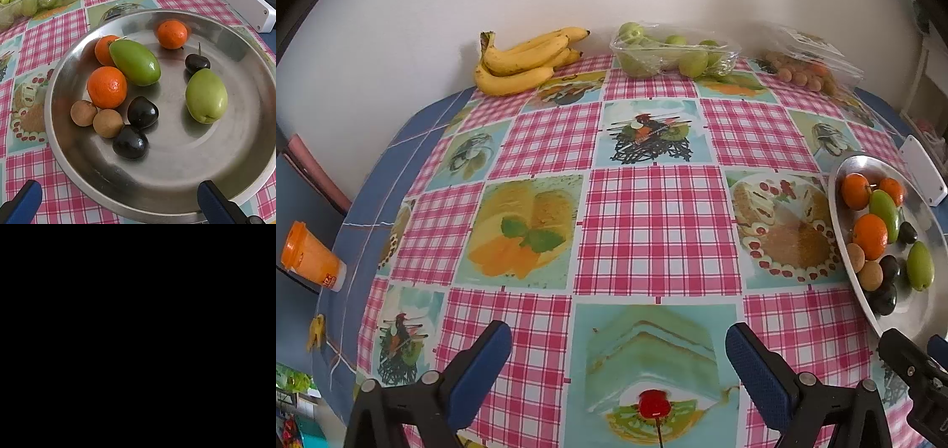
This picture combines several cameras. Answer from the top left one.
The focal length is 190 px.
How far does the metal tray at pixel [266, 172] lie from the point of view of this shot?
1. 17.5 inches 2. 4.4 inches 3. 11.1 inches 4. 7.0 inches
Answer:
2
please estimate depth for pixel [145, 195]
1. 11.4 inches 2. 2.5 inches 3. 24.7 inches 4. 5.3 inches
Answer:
4
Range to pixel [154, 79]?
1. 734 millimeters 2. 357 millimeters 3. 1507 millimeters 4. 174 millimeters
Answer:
4
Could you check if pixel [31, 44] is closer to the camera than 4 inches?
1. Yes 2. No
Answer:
2
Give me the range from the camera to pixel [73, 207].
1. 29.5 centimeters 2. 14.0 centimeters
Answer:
2
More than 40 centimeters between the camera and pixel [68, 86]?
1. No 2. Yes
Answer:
1
